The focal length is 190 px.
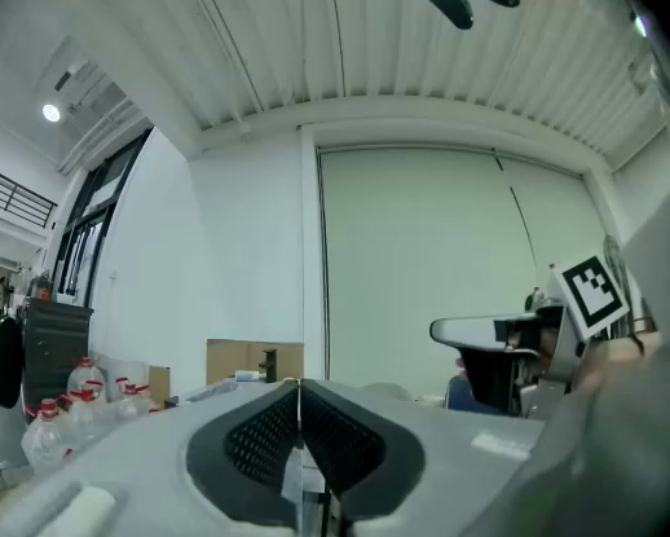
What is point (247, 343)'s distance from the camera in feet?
3.177

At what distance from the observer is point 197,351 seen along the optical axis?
985 mm

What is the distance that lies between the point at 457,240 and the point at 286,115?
169.4 cm

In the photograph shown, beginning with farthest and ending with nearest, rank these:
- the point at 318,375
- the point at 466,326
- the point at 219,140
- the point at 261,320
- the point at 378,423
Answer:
the point at 219,140
the point at 261,320
the point at 318,375
the point at 466,326
the point at 378,423

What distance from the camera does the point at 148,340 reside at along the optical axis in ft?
3.288

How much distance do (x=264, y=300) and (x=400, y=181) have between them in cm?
137.0

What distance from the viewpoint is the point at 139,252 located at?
124.9 cm

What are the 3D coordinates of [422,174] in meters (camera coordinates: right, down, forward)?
(0.740, -0.789, 1.543)

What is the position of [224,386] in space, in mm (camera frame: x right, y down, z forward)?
(-521, 570, 746)

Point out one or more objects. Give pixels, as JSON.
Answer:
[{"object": "jugs", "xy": [48, 438]}]

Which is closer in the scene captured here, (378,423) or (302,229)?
(378,423)

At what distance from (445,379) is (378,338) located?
1.765ft

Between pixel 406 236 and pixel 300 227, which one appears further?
pixel 406 236

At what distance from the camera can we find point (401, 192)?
149.2 centimetres

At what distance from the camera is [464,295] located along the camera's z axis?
1.251 m

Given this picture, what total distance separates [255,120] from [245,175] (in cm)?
57.6

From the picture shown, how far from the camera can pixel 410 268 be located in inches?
51.77

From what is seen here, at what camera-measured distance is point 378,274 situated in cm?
130.6
